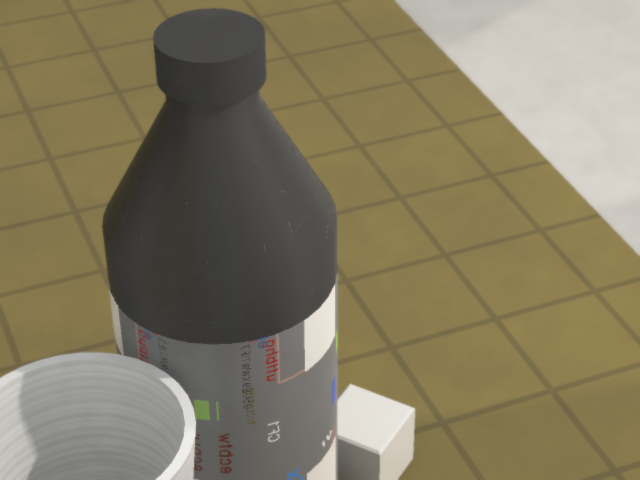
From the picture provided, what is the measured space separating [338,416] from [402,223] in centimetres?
15.7

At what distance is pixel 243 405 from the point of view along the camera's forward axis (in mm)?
430

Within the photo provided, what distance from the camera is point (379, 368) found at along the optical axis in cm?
58.3

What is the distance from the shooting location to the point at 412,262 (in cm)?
63.8

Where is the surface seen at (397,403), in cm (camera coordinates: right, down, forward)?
(2.8, 5.9, 52.8)

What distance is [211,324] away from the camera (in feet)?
1.347

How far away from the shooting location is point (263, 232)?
0.404 metres

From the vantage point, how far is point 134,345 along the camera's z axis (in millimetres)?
430

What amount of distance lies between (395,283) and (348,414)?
0.372 ft

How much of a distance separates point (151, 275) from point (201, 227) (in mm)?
20

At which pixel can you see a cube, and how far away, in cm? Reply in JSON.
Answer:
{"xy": [372, 436], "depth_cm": 51.5}

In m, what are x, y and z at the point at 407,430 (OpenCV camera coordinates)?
(0.031, 0.068, 0.527)

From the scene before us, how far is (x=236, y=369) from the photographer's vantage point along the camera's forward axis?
42.1cm

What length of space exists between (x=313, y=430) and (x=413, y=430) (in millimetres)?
88

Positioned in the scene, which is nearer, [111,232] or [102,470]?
[111,232]

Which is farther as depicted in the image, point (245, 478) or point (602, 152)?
point (602, 152)

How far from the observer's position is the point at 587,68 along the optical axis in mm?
2114

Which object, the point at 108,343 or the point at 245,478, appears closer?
the point at 245,478
